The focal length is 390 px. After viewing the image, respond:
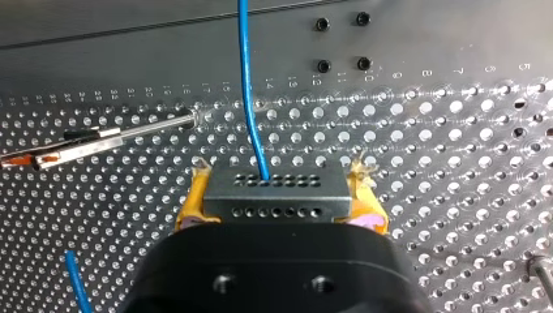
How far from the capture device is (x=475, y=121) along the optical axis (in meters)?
0.278

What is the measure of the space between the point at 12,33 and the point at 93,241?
23.6cm

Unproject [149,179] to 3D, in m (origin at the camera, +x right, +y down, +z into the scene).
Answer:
(-0.126, 0.018, 0.392)

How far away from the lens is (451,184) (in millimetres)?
293

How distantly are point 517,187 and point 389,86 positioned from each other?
0.115 m

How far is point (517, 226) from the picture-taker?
11.22 inches

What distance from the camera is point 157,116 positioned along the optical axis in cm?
36.9

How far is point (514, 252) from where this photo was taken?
290mm

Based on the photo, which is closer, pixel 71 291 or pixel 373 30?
pixel 373 30

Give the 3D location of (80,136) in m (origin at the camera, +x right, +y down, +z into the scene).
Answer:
(-0.119, -0.015, 0.239)

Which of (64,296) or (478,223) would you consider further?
(64,296)

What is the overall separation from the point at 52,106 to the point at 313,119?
0.280 meters

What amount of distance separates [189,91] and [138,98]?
0.185 feet

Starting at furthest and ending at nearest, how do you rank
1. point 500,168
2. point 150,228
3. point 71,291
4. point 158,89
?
point 71,291 → point 150,228 → point 158,89 → point 500,168

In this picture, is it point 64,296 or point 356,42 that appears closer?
point 356,42

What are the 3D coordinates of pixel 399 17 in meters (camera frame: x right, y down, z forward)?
(0.088, -0.102, 0.277)

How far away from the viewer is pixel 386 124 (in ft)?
0.980

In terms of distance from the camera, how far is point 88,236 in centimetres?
44.1

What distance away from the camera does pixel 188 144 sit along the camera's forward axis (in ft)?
1.193

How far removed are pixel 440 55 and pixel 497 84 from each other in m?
0.042

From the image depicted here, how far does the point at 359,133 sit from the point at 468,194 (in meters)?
0.092

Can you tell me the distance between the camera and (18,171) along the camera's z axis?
45.3cm

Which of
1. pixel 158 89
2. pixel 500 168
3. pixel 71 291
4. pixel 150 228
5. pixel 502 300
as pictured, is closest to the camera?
pixel 500 168
